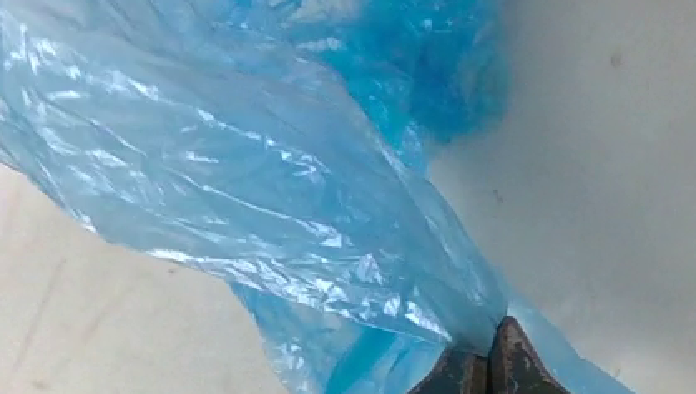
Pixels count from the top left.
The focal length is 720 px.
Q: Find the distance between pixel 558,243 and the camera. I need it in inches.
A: Approximately 11.5 inches.
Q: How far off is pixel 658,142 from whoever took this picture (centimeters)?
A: About 28.2 centimeters from the camera.
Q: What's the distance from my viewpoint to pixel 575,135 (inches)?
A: It's roughly 11.7 inches from the lens.
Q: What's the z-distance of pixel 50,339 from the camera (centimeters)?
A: Approximately 37.9 centimeters.
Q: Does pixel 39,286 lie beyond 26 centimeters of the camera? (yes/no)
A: Yes
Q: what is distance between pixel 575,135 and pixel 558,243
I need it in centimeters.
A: I get 4.7 centimeters.
